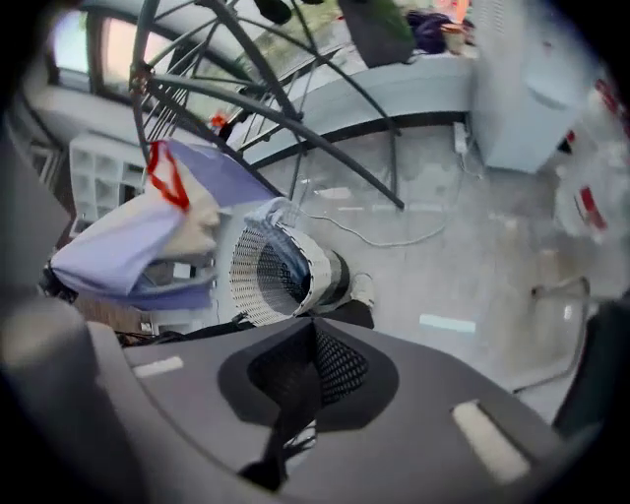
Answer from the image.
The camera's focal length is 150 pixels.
**Question:** Find which of the surface at (198, 320) and the surface at (413, 184) lies farther from the camera. Return JSON.
**Answer:** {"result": "surface at (198, 320)"}

**Question:** how far the surface at (413, 184) from the surface at (224, 246)
Give it in cm. Return JSON.
**Answer:** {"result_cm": 173.4}

**Question:** Depth difference? the surface at (345, 129) vs. the surface at (420, 266). Give it in cm. Return JSON.
**Answer:** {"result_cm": 19.6}

**Question:** camera distance: the surface at (308, 177) less than the surface at (224, 246)? Return JSON.
**Answer:** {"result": true}

**Question:** Estimate how far the surface at (201, 321) lies from the surface at (420, 266) in the physical scene. Give it in cm. Return JSON.
**Answer:** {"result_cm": 258.1}

**Question:** camera to the surface at (201, 321) distance pls
Give it in cm. Return JSON.
**Answer:** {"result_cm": 172.0}

